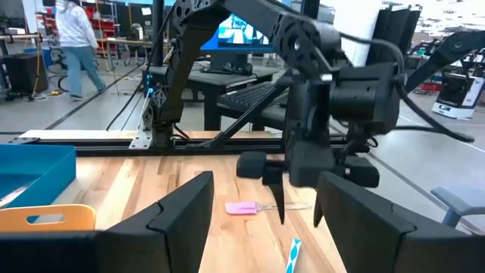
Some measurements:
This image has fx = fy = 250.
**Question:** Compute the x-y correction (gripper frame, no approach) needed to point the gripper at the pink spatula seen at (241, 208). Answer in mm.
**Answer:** Left 18 millimeters; down 239 millimeters

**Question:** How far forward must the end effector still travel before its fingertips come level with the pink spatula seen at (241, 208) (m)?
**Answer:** 0.312 meters

